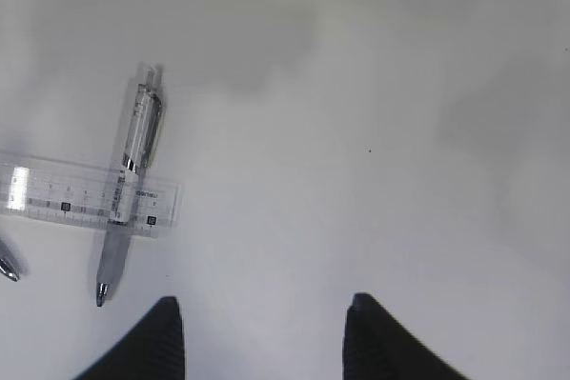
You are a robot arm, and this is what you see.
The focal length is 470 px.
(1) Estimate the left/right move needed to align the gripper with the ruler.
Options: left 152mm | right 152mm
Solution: left 152mm
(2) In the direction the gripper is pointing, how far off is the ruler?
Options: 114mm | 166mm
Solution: 166mm
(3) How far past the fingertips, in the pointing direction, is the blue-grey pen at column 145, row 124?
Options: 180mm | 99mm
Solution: 180mm
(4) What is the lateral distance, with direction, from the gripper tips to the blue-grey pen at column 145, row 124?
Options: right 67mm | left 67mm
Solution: left 67mm
